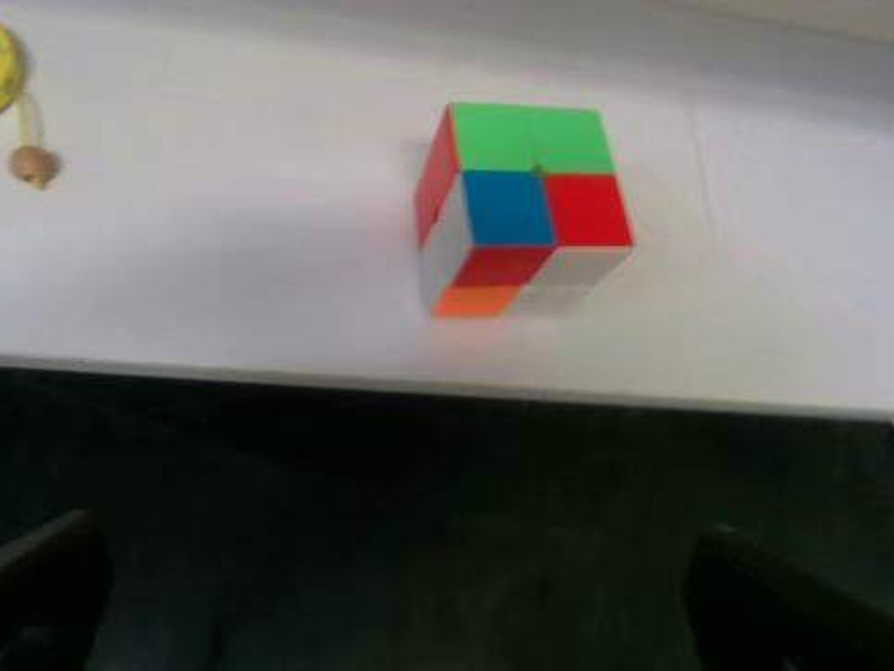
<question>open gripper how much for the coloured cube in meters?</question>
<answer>0.066 m</answer>
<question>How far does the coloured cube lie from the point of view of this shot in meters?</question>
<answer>0.167 m</answer>
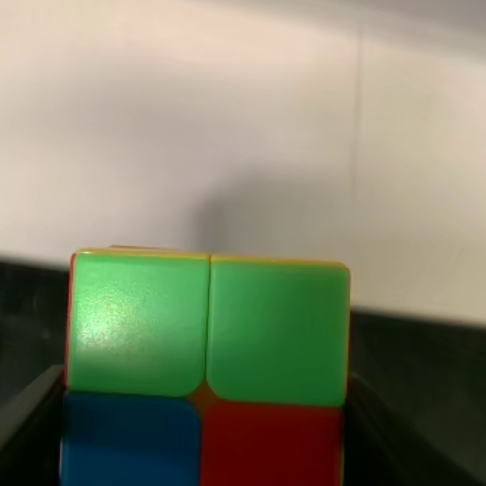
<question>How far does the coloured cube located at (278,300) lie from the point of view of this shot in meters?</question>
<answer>0.081 m</answer>
